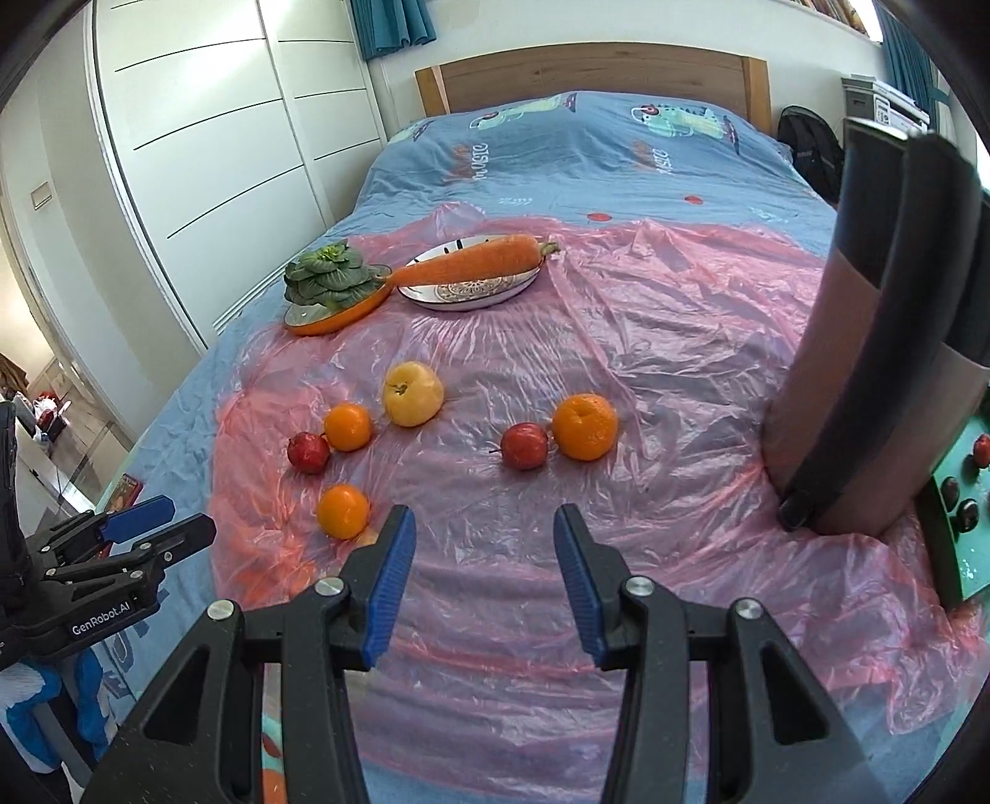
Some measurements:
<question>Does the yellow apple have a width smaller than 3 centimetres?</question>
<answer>No.</answer>
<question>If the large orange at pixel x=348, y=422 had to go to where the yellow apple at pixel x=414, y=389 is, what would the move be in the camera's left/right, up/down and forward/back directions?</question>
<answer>5.5 centimetres to the right, 2.6 centimetres up, 0.2 centimetres back.</answer>
